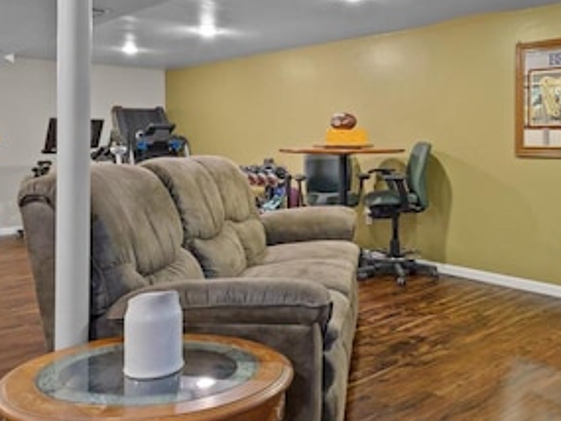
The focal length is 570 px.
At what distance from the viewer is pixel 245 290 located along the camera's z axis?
192 cm

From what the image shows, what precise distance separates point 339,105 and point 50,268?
4.16 metres

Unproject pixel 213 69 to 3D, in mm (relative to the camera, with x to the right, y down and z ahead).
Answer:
(-846, -1874, 7544)

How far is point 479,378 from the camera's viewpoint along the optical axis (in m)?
2.84

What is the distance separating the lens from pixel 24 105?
300 inches

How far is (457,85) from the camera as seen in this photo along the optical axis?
15.3ft

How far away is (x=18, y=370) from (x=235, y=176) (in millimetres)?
2013

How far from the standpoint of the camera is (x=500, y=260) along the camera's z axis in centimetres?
450

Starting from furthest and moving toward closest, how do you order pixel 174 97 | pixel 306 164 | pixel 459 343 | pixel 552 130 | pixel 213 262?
pixel 174 97 > pixel 306 164 > pixel 552 130 > pixel 459 343 > pixel 213 262

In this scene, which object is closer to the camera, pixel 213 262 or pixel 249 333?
pixel 249 333

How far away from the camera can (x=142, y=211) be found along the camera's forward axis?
249 cm

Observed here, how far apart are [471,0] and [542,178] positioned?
1449 mm

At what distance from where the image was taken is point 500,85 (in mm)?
4346

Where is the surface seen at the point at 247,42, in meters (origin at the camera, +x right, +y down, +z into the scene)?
(-0.33, -1.77, 5.90)

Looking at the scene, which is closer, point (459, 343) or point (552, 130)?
point (459, 343)

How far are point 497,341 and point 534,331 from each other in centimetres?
32

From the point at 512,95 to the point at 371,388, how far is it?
2.69 m

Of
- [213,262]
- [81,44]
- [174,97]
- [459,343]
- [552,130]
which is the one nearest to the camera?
[81,44]

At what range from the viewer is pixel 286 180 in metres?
5.75

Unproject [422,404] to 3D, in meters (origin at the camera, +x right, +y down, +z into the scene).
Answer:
(0.65, 0.85, 2.60)

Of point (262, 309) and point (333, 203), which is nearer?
point (262, 309)

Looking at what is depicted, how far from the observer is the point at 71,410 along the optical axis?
1.44 m

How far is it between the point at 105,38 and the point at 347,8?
2766 mm
